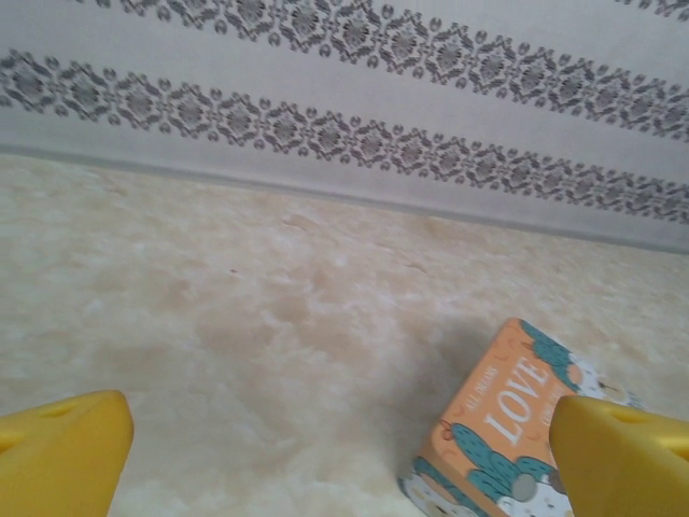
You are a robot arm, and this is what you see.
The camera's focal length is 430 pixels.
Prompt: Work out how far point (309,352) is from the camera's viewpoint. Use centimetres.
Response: 39.3 centimeters or so.

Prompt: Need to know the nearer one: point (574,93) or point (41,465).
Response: Point (41,465), by the look of it.

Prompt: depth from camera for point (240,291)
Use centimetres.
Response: 42.7 centimeters, roughly.

